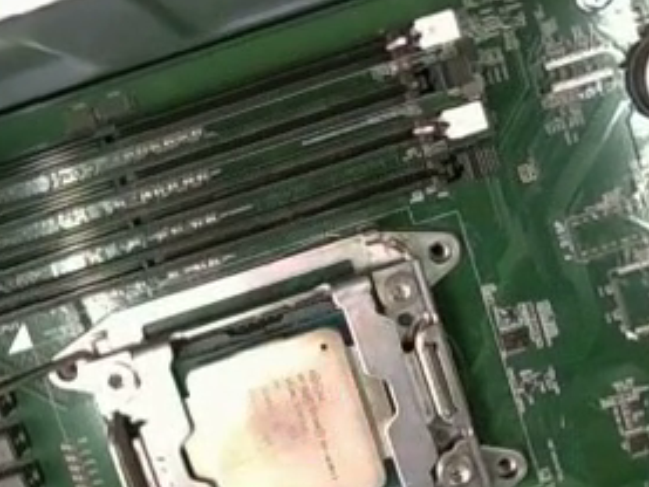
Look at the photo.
sensor-to-cpu cover @ [425, 366] distance	22.0 centimetres
depth to point [591, 139]	22.0 centimetres
depth reading for point [90, 254]	22.0 centimetres
point [547, 113] depth value	21.9 centimetres
point [547, 113] to point [558, 347] straight line	5.7 centimetres
est. distance point [643, 50] to the cpu cover @ [425, 366]	8.9 centimetres
point [92, 286] depth (from camera)	22.1 centimetres
distance between point [591, 139] and point [90, 254]	12.2 centimetres
